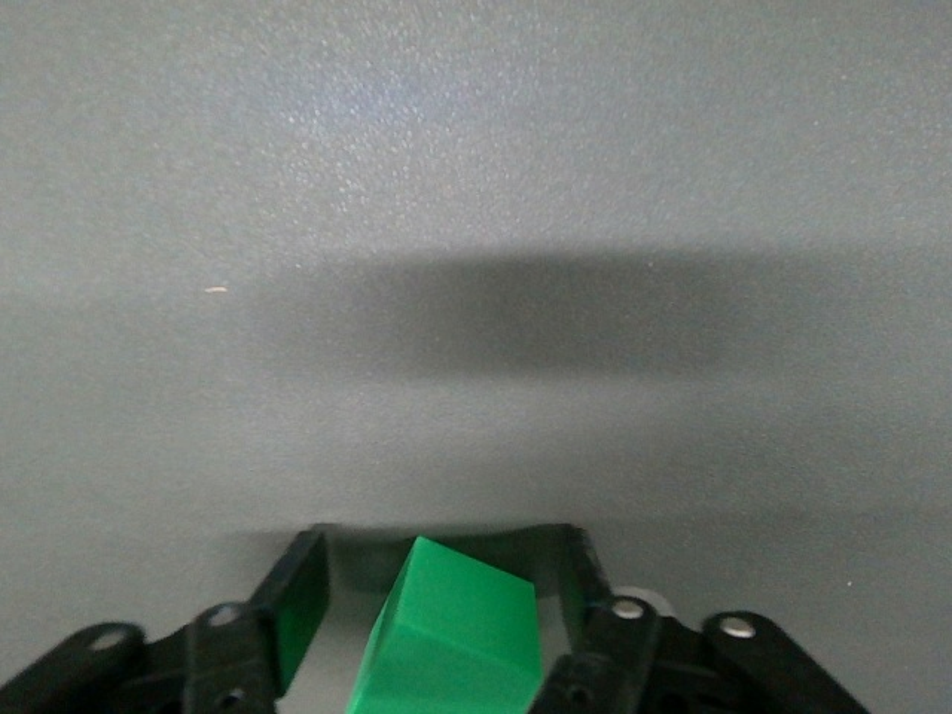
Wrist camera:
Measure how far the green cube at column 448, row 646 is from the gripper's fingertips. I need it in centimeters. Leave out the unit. 4.3
